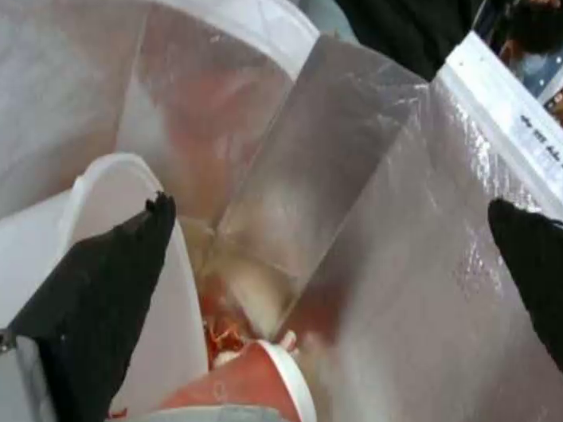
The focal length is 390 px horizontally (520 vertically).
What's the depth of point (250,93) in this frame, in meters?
0.258 m
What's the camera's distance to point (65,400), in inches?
2.9 in
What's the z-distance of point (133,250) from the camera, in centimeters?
9.7 cm
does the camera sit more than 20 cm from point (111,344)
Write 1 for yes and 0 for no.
0
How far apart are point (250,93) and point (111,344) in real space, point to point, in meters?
0.190 m
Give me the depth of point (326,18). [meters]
0.811 m
